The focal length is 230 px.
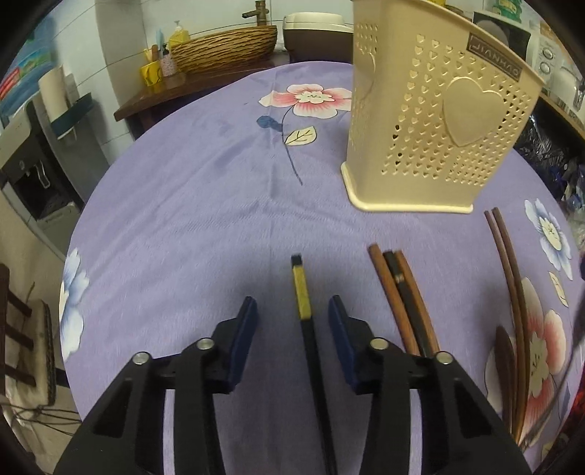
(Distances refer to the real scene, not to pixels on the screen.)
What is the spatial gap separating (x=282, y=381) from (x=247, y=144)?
8.60 inches

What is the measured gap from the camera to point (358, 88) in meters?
0.121

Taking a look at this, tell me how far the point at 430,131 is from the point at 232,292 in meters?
0.158

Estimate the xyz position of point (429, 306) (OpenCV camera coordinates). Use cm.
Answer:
(8.9, 4.0, 12.3)

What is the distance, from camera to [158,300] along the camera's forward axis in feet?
0.419

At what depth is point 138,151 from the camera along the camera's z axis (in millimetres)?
239

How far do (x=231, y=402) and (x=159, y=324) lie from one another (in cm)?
6.7

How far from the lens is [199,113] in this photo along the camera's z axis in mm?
286

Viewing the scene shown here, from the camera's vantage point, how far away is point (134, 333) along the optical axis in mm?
113

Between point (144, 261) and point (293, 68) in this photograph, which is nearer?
point (144, 261)

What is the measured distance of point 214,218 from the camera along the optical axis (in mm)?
164

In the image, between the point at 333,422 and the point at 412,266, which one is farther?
the point at 412,266

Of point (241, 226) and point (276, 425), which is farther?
point (241, 226)

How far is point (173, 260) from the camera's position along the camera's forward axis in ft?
0.472

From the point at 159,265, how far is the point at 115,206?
0.111 m

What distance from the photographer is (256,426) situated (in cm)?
8.9

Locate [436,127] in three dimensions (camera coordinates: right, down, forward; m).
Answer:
(0.087, -0.072, 0.102)

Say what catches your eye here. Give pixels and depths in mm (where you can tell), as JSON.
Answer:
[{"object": "gold band", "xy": [303, 296]}, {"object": "purple flowered tablecloth", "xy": [190, 204], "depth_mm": 173}, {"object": "water dispenser", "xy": [33, 145]}, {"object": "rice cooker", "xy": [318, 27]}, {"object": "woven basket", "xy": [223, 48]}, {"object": "cream perforated utensil holder", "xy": [434, 121], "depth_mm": 98}]
